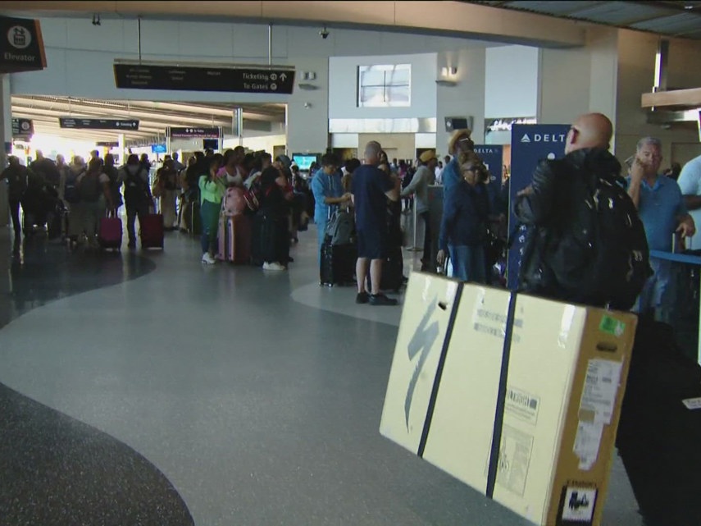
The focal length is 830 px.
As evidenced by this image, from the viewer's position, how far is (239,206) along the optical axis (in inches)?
487

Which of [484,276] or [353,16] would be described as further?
[353,16]

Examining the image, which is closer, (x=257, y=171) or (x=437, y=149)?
(x=257, y=171)

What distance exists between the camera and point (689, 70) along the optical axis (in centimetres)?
1638

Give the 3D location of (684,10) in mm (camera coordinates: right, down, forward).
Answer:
(5244, -3970, 12801)

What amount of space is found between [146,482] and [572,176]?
235 centimetres

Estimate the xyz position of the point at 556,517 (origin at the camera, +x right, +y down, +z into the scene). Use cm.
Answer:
(67, 83, 268)

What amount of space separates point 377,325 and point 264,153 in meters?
6.14

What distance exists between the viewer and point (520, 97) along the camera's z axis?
81.9 feet

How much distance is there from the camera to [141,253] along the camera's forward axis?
45.2 feet

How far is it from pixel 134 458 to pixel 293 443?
31.9 inches

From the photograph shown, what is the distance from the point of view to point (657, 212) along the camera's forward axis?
17.6 feet

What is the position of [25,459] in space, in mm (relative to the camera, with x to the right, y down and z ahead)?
(-1604, 971, 4143)

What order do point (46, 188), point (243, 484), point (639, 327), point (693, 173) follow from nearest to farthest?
point (639, 327) < point (243, 484) < point (693, 173) < point (46, 188)

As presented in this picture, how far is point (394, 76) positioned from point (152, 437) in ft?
82.6

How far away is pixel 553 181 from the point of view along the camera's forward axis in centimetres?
315

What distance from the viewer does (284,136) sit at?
35.2 metres

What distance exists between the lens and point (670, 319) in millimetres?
5538

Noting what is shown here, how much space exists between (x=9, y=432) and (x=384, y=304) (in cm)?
479

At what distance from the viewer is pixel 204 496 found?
12.1 ft

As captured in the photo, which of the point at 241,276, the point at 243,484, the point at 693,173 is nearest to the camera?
the point at 243,484

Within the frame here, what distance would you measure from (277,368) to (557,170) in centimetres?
334

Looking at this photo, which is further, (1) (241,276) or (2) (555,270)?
(1) (241,276)
